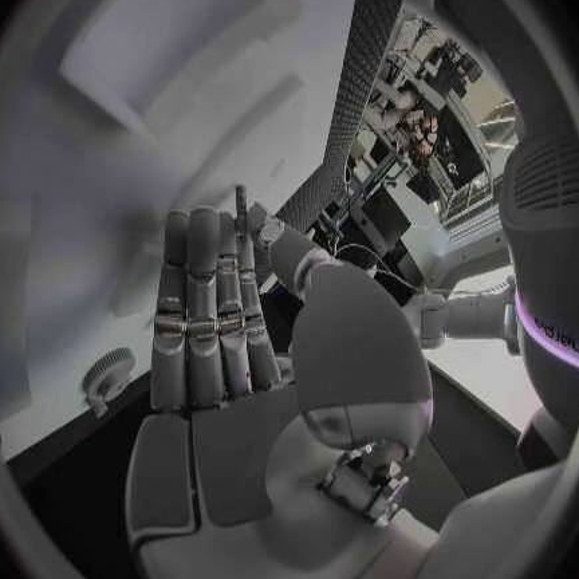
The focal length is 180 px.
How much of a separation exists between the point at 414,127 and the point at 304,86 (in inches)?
110.00

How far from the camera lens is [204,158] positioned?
0.257 ft

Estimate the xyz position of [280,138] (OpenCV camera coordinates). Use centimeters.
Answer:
(-0.6, -8.9, 11.5)

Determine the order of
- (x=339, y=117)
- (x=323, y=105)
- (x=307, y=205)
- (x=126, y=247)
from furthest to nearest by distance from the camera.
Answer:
(x=307, y=205)
(x=339, y=117)
(x=323, y=105)
(x=126, y=247)

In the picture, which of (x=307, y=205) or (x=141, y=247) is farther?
(x=307, y=205)

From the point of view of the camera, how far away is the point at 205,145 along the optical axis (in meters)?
0.073

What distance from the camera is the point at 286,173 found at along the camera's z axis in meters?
0.166

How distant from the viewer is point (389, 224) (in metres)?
1.064

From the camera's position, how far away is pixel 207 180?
0.090 m

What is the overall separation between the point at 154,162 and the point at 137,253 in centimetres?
4.7

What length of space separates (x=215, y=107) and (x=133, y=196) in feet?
0.161

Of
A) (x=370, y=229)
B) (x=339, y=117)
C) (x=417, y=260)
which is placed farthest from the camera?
(x=417, y=260)

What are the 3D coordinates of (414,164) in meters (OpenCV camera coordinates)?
(1.835, -1.436, 2.006)

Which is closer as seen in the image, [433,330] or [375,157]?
[433,330]

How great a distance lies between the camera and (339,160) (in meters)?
0.304

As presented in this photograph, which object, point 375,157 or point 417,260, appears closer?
point 375,157

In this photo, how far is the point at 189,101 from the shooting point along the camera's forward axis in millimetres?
49

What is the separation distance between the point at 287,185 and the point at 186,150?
0.140 meters

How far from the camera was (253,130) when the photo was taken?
0.290 ft

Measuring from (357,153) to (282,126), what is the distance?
4.069 ft

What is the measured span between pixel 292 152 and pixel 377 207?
3.779ft

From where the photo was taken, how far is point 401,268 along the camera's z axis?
313.9cm

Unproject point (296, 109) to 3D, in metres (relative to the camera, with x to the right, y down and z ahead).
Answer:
(0.006, -0.101, 0.102)
